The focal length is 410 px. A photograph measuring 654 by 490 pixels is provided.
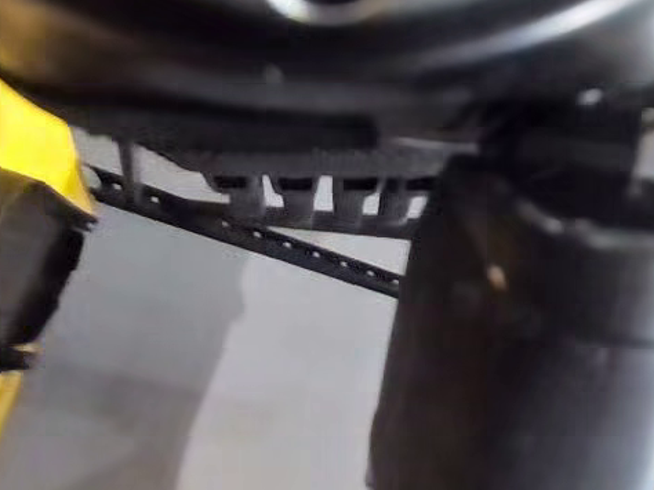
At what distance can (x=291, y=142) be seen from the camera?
6.1 centimetres

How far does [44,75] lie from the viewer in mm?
48

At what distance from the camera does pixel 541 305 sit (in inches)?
1.63

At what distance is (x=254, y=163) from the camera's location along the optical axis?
7.0 cm

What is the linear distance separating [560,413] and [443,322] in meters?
0.015

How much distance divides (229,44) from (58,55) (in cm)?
1.9

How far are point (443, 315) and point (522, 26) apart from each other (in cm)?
3.2

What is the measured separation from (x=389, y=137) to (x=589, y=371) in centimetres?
3.6

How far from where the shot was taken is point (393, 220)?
0.390 ft

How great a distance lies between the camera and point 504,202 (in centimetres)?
4.6

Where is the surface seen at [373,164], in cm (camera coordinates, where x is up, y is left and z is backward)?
(1.4, -0.8, -7.1)

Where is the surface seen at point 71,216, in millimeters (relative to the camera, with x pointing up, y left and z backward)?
(20, 180, -291)

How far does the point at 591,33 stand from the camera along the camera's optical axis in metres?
0.042

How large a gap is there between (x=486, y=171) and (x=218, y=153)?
4.0 cm

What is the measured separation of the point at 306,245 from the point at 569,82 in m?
0.648

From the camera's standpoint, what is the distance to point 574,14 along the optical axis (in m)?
0.040

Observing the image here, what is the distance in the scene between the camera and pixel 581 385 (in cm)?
4.1

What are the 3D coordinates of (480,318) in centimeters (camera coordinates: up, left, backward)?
(-0.8, -1.7, -4.5)
